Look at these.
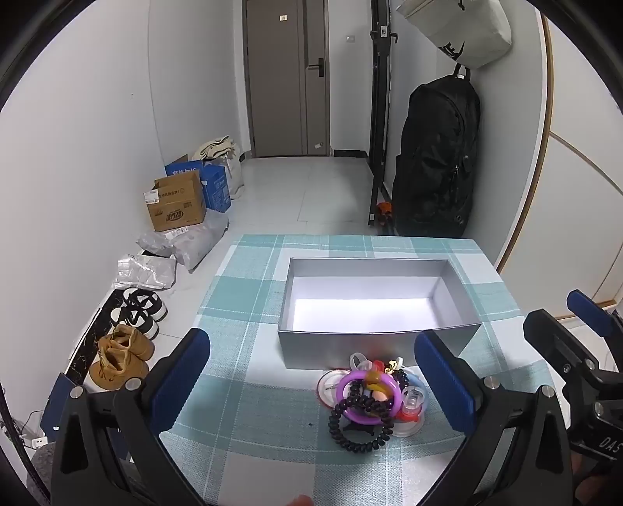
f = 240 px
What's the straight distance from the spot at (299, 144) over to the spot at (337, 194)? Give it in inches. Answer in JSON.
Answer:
{"result_in": 44.2}
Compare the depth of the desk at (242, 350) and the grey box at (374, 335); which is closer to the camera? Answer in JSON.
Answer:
{"result": "grey box"}
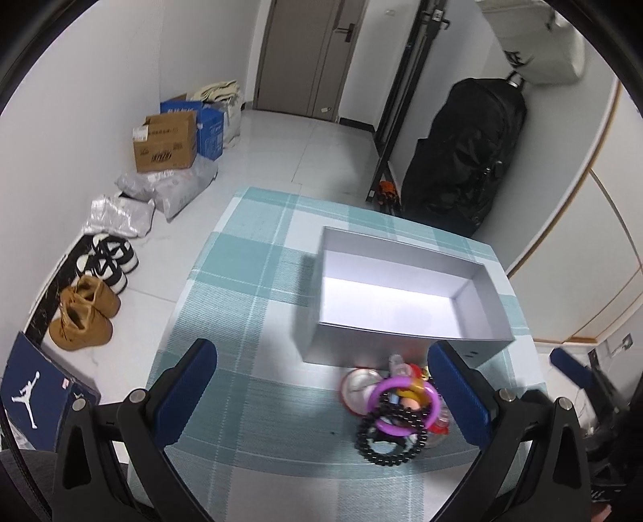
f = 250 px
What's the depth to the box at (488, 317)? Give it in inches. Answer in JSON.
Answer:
{"result_in": 8.1}
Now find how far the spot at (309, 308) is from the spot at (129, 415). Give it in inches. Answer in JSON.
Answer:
{"result_in": 7.2}
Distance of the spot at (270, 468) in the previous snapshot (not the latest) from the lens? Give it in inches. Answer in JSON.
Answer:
{"result_in": 5.5}
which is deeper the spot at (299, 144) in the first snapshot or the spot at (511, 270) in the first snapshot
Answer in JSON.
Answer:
{"result": "spot at (299, 144) in the first snapshot"}
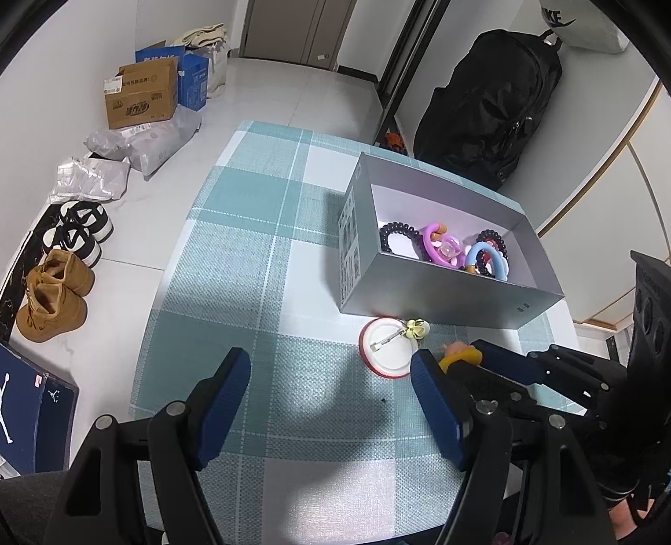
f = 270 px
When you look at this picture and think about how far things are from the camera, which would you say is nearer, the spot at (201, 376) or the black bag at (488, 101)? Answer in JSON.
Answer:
{"result": "spot at (201, 376)"}
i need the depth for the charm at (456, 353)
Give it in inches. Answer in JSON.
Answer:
{"result_in": 6.1}
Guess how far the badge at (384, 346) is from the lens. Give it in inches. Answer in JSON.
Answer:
{"result_in": 6.6}
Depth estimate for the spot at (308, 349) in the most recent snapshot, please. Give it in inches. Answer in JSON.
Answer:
{"result_in": 6.1}
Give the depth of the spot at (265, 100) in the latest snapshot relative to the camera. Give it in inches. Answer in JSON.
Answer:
{"result_in": 48.4}
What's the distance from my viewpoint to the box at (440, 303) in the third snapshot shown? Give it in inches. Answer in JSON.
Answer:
{"result_in": 6.5}
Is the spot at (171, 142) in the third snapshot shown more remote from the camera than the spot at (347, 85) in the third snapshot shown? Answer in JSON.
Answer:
{"result": false}
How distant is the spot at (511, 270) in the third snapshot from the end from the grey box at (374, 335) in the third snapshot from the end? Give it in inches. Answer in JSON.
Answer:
{"result_in": 19.2}
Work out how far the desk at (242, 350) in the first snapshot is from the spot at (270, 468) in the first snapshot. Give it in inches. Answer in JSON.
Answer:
{"result_in": 5.0}
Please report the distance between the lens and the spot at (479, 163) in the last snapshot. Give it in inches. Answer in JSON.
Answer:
{"result_in": 18.2}
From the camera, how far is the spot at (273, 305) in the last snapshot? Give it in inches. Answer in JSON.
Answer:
{"result_in": 6.4}
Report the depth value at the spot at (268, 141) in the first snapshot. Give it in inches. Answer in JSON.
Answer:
{"result_in": 89.7}
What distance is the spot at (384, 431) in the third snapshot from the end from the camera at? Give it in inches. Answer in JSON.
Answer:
{"result_in": 5.8}
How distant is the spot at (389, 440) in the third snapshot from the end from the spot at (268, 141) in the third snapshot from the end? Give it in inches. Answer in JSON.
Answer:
{"result_in": 103.6}
